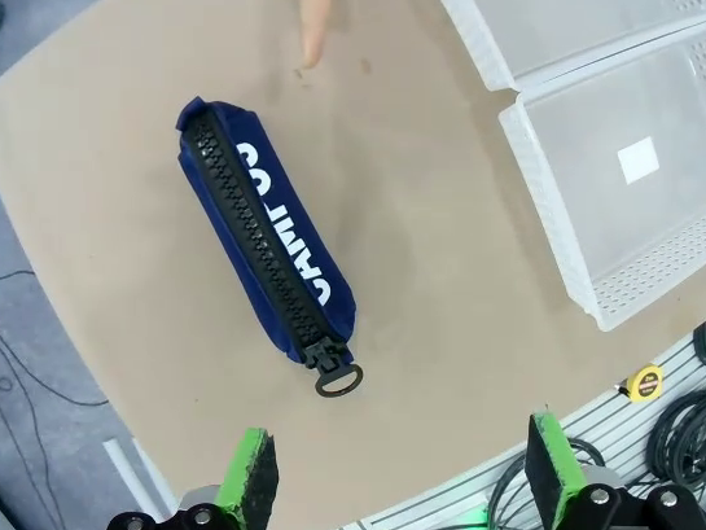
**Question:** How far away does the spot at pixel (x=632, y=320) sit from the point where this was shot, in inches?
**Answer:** 17.5 inches

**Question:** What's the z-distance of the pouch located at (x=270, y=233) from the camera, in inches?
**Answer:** 12.2 inches

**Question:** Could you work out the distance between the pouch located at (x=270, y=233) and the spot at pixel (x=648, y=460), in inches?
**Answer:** 29.8 inches

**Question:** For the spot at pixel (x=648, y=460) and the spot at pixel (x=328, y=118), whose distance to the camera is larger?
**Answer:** The spot at pixel (x=648, y=460)

